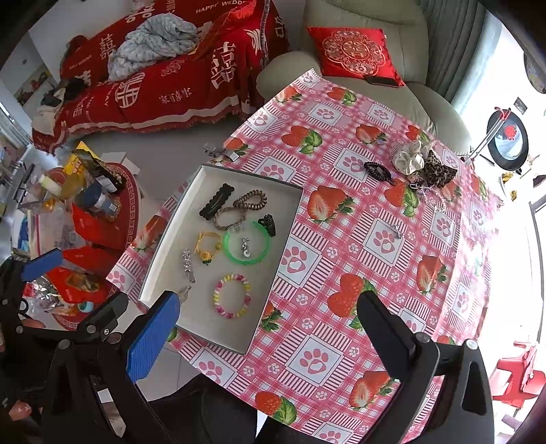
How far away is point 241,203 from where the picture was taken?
0.370 metres

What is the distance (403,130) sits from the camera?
1.447ft

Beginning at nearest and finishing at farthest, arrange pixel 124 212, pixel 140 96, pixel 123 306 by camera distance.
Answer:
pixel 123 306 < pixel 124 212 < pixel 140 96

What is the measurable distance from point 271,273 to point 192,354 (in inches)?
7.77

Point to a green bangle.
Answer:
[247,246]

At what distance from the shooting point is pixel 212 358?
0.976 feet

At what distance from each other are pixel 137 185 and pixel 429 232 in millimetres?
921

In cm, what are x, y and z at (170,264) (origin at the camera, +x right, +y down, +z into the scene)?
(-17.7, 5.7, 35.5)

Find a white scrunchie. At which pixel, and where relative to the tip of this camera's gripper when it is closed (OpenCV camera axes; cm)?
(408, 158), offset (31.7, -20.4, 24.5)

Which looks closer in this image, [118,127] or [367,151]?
[367,151]

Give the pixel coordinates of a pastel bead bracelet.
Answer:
[232,295]

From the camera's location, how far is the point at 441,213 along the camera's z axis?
0.353 m

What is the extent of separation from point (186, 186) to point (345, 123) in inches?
16.14

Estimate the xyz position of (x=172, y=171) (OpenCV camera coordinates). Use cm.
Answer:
(-54.6, -35.7, 108.7)

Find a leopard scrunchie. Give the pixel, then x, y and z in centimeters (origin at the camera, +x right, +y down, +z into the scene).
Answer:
[436, 172], at (39.4, -14.0, 35.5)

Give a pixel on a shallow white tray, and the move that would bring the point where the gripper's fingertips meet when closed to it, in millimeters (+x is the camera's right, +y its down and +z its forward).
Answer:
(160, 272), offset (-200, 37, 221)

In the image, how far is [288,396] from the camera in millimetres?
268

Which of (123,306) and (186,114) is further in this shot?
(186,114)

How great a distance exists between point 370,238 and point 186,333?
1.198 ft

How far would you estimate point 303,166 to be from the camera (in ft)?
1.342

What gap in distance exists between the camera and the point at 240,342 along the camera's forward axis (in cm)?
29.7

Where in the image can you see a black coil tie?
[376,170]

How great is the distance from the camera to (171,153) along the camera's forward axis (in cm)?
113.1
